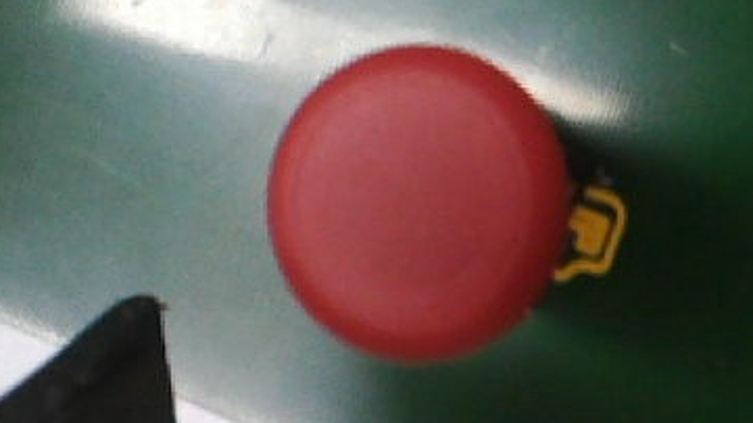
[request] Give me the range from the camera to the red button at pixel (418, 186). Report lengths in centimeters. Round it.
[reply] 12
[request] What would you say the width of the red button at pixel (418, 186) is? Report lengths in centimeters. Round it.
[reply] 4
